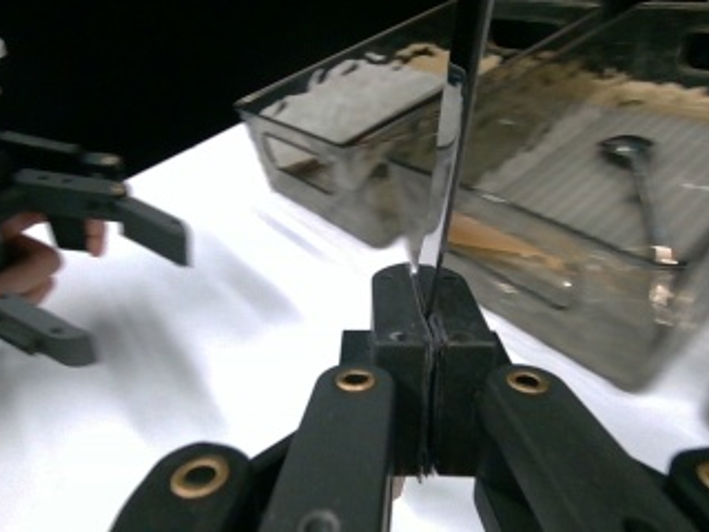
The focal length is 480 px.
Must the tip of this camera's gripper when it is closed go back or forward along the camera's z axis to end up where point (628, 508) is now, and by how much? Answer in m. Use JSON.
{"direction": "back", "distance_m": 0.065}

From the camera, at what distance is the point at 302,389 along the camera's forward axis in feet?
0.83

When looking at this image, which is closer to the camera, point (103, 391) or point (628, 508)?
point (628, 508)

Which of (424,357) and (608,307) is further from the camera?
(608,307)

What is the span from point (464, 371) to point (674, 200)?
28.4 centimetres

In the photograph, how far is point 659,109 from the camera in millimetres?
370

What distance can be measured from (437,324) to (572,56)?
0.32 metres

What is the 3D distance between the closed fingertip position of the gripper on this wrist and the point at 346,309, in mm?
178

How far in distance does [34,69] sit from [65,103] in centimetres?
6.4

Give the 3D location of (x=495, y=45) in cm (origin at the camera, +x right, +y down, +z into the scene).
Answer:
(13.9, -21.8, 47.0)

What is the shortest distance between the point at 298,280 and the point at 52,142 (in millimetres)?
156

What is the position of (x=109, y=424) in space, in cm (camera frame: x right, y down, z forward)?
(-13.4, 8.7, 26.6)

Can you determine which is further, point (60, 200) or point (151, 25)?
point (151, 25)

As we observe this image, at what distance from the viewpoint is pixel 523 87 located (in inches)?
12.38

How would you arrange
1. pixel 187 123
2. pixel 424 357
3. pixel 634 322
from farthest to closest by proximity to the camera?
pixel 187 123 > pixel 634 322 > pixel 424 357

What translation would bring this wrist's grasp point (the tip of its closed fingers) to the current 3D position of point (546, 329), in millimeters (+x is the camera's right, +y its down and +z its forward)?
(80, 24, 115)

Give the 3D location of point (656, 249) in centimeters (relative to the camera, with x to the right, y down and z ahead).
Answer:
(16.9, -0.9, 26.4)

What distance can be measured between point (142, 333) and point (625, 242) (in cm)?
30.4

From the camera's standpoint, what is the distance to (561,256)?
19.1 centimetres

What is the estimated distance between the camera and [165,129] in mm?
958

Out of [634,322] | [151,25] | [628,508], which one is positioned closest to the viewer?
[628,508]

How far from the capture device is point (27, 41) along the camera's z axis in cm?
78.4

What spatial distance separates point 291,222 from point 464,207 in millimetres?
179

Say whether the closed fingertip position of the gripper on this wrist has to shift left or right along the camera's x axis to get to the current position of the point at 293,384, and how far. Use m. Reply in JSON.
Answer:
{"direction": "left", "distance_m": 0.044}

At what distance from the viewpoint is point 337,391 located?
0.07 meters

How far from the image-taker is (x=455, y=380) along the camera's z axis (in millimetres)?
77

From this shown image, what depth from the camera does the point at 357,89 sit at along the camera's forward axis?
44.2 cm
